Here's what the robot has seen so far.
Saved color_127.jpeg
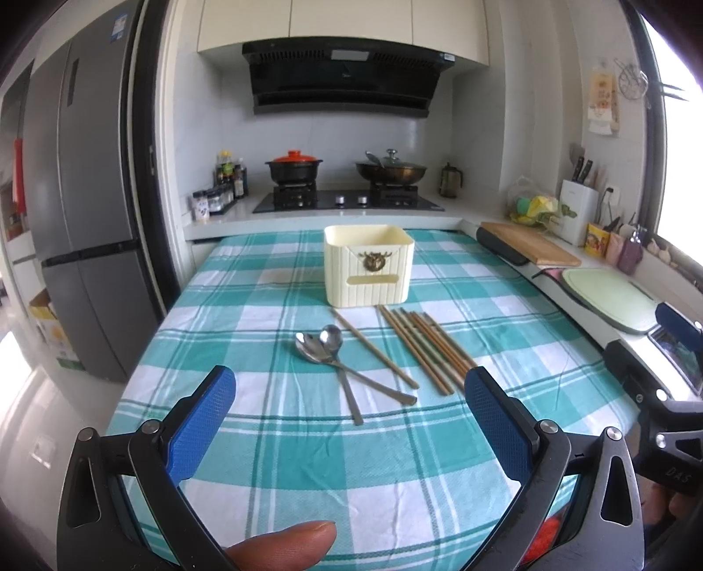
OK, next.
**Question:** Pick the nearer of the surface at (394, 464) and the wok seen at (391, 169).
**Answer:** surface at (394, 464)

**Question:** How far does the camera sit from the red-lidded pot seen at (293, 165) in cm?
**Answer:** 98.9

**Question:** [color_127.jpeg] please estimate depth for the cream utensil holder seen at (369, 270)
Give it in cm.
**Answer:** 48.1

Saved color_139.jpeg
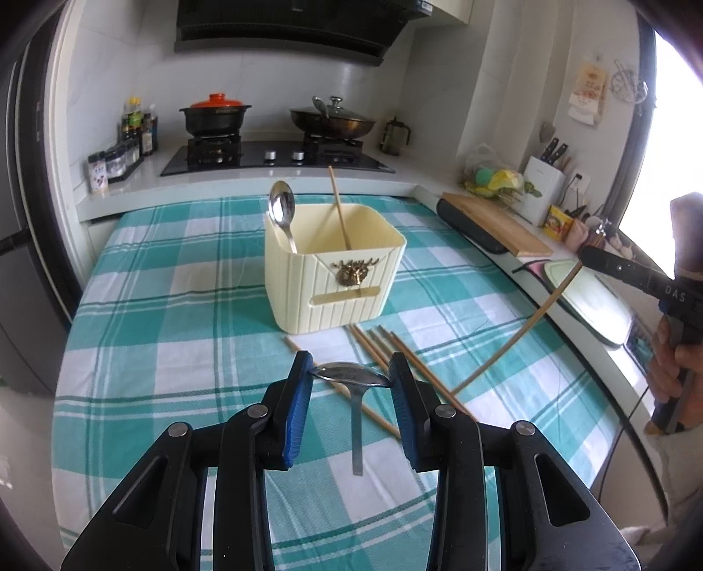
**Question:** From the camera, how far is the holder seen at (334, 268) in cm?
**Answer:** 29.6

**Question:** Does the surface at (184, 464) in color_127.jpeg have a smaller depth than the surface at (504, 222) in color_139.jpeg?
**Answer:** yep

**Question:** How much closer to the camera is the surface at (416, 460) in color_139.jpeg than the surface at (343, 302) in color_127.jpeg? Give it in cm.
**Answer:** 44.4

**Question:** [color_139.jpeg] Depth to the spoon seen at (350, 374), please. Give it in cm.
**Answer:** 11.0

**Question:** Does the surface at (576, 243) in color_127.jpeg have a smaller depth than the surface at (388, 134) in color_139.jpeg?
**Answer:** yep

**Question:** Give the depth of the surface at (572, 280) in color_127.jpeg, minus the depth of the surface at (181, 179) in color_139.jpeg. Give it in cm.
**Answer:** -7.4

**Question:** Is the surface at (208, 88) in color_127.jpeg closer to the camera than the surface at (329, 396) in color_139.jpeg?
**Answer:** nope

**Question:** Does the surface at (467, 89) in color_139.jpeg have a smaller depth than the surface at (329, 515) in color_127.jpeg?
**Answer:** nope

